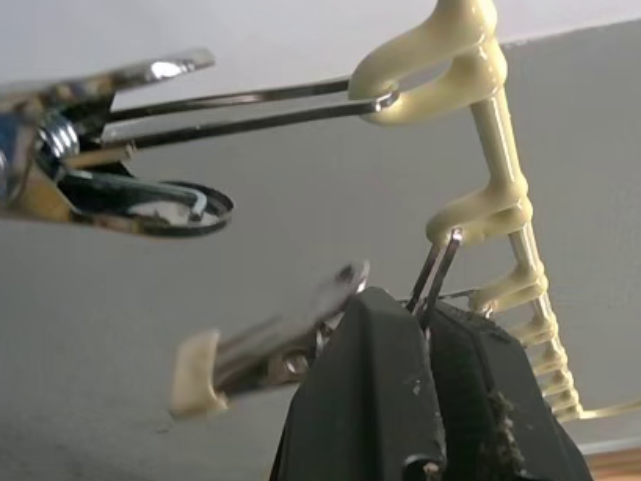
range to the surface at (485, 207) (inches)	6
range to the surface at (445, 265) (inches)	4
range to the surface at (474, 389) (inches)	3
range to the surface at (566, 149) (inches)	27
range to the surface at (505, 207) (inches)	6
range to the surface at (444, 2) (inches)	4
